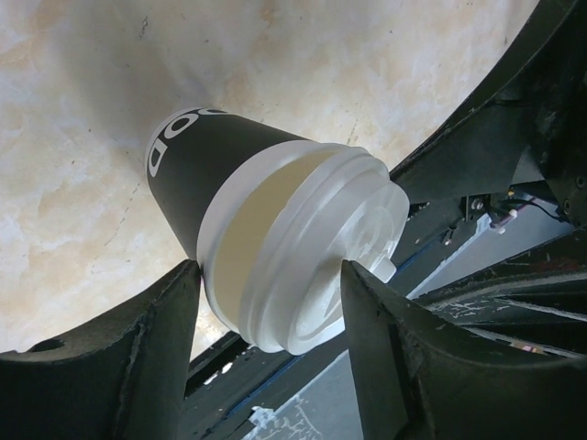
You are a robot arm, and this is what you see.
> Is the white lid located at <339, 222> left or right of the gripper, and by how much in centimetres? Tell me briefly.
2.3 cm right.
